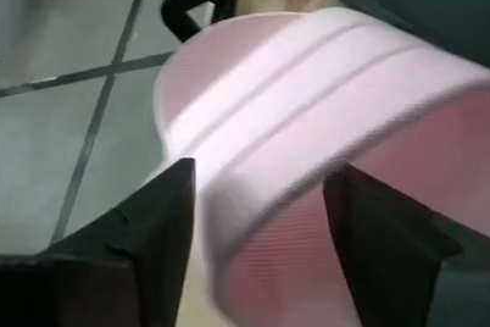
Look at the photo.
| fingers-to-pink slide seen at (x=298, y=94) vertical offset, gripper frame (centimetres) | 2 up |
| estimated depth of the pink slide seen at (x=298, y=94) (centimetres) | 12 |
